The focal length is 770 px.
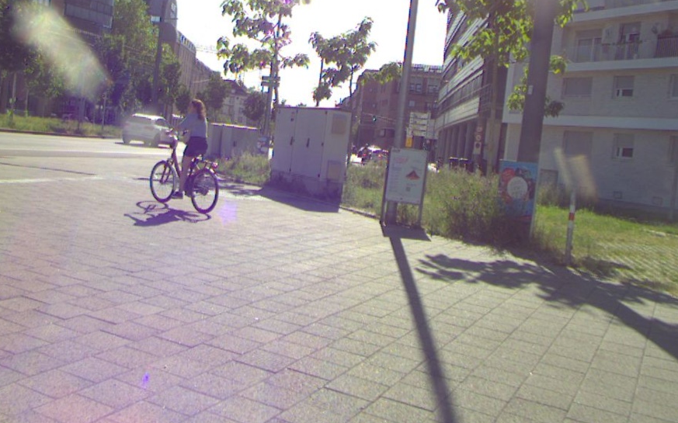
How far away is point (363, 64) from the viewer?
109 ft

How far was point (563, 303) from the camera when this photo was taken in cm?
793

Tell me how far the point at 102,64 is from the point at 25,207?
3666 cm

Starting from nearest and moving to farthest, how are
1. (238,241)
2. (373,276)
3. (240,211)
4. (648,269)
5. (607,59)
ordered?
(373,276), (238,241), (648,269), (240,211), (607,59)

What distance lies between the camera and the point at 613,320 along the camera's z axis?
7.35 metres

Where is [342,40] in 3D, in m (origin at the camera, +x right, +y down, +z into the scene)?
(0.10, -6.96, 32.26)

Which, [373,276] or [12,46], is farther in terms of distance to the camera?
[12,46]

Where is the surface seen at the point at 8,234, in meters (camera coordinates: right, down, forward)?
(-3.42, 0.25, 7.61)

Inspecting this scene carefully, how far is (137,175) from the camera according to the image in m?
17.6

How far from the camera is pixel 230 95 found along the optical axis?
68.3 metres

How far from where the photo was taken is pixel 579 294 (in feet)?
28.0

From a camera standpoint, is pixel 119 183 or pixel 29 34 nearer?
pixel 119 183

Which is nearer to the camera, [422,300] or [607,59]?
[422,300]

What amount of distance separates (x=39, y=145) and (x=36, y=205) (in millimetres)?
19144

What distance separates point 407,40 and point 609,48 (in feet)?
111

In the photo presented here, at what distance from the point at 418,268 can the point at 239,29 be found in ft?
51.0

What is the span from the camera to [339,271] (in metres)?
8.01

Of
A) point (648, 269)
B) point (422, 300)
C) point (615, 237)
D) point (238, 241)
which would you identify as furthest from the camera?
point (615, 237)

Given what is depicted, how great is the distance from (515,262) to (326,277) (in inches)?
145

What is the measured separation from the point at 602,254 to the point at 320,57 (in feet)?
67.4

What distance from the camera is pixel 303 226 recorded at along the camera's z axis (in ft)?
37.8

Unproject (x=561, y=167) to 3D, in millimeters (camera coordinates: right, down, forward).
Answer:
(12901, -2631, 47611)

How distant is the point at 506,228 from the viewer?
1218 centimetres
